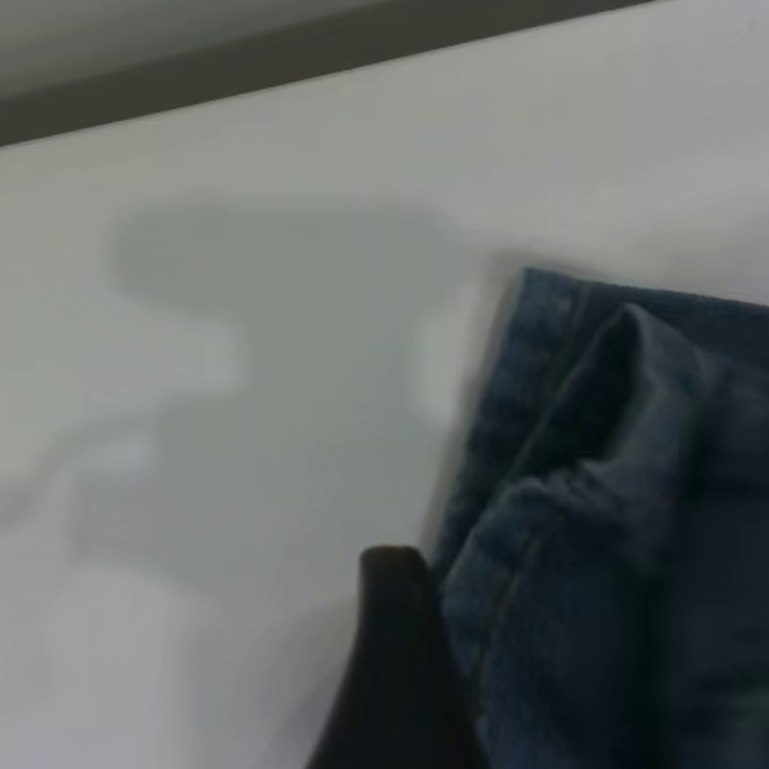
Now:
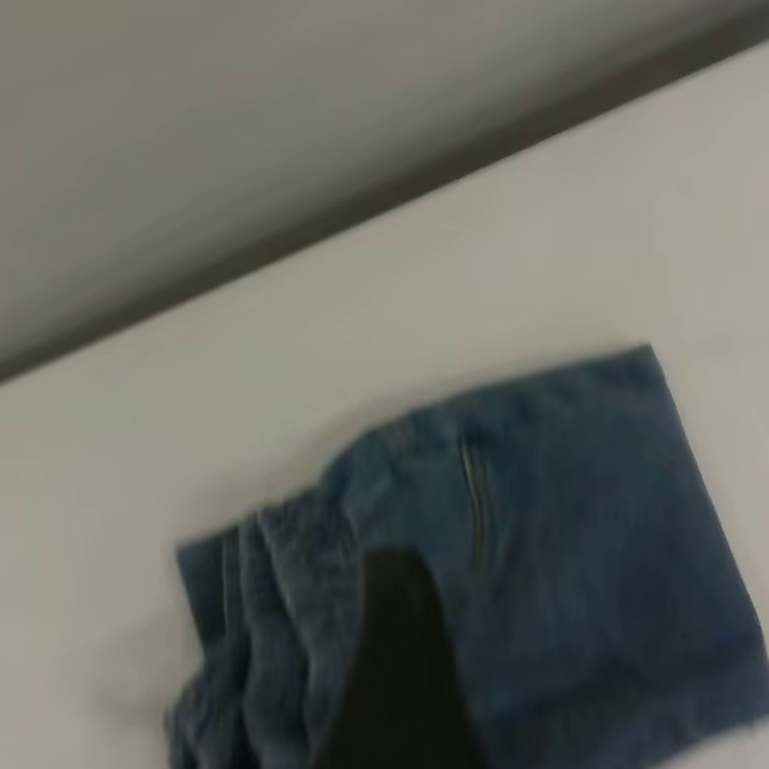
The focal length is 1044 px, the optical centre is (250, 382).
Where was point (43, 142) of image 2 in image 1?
out of view
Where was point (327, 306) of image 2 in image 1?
out of view
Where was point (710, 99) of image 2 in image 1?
out of view
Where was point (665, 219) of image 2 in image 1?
out of view
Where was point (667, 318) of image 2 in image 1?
out of view
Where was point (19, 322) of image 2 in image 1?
out of view
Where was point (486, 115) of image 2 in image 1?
out of view
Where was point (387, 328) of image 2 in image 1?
out of view
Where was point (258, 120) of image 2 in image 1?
out of view
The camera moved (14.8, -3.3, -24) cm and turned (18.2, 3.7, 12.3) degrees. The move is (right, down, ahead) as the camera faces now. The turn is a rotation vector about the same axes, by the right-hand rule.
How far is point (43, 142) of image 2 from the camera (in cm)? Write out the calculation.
Match in image 1: out of view, so can't triangulate
Estimated depth ≈ 47.4 cm
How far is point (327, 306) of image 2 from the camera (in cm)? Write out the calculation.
Match in image 1: out of view, so can't triangulate
Estimated depth ≈ 54.5 cm
